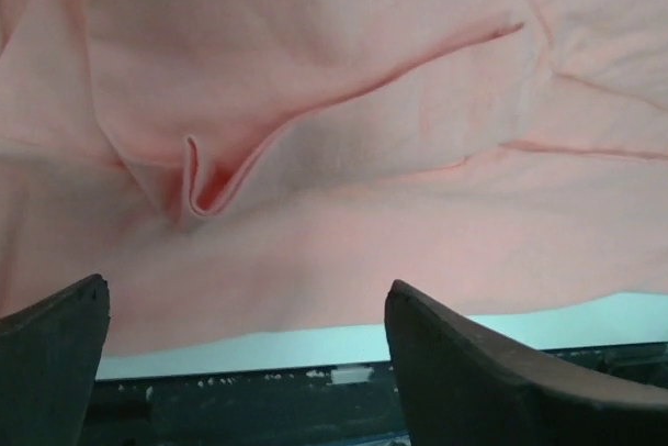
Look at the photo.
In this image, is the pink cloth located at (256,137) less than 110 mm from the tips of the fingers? yes
